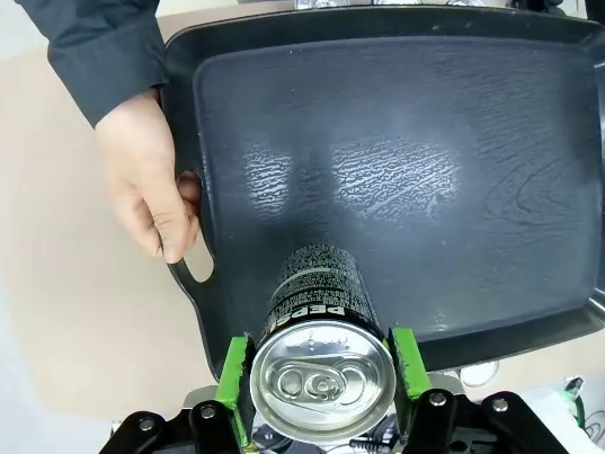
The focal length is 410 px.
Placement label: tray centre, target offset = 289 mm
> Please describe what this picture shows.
A gripper with green fingertips holds a dark beverage can over a black tray, while a person's hand grasps the tray's handle on a pale surface.
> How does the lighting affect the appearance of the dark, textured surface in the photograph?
The light produces bright, glossy reflections near the middle of the surface.
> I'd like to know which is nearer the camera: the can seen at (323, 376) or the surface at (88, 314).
The can seen at (323, 376).
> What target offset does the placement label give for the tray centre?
The placement label gives a target offset of 289 mm.
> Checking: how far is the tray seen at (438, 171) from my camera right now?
About 311 mm.
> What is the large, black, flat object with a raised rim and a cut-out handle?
It is a tray.
